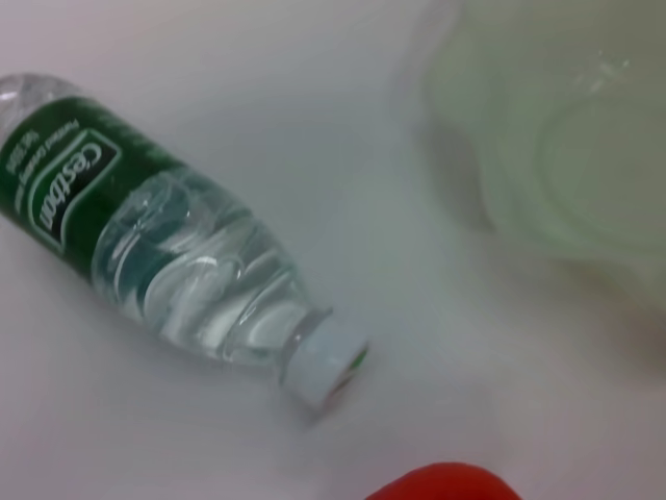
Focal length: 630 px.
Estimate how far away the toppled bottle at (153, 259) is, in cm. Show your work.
Real span ≈ 5.8 cm
Endpoints: (120, 308), (209, 179)
Apparent span = sqrt((209 - 120)^2 + (308 - 179)^2) = 157 px
Distance = focal length * real span / apparent span = 630 * 5.8 / 157 = 23.3 cm
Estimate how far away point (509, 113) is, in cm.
31.6
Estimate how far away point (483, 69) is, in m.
0.309
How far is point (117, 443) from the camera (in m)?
0.244
